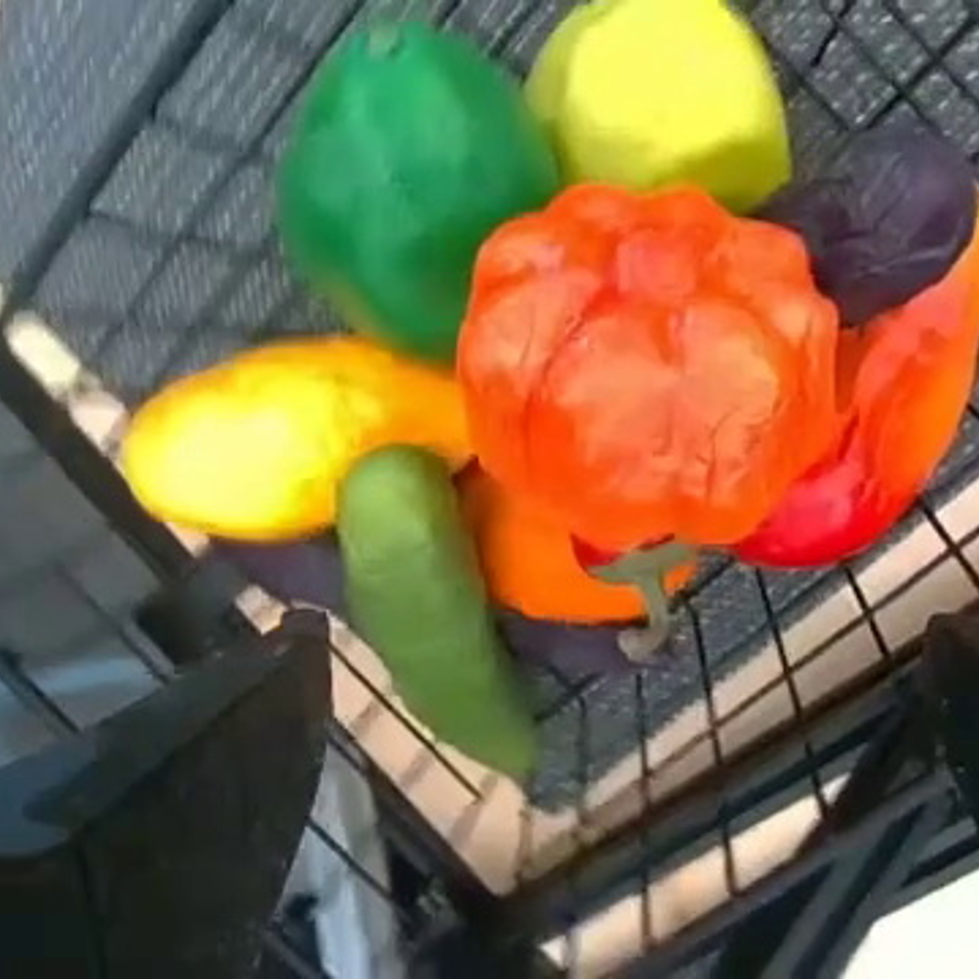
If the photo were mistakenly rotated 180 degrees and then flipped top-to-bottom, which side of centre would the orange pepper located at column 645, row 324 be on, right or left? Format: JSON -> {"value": "left"}
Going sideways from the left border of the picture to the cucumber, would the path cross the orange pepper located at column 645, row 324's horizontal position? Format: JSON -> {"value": "no"}
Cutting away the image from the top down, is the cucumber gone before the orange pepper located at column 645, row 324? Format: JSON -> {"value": "no"}
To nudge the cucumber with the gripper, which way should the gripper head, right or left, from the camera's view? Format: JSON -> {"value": "left"}
